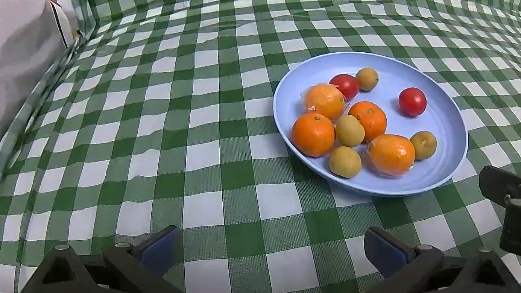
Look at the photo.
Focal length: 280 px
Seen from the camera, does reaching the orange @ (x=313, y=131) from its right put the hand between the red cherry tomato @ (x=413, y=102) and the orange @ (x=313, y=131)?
yes

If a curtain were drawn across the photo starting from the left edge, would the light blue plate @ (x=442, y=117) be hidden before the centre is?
no

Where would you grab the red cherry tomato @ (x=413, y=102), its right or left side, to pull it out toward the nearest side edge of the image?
right

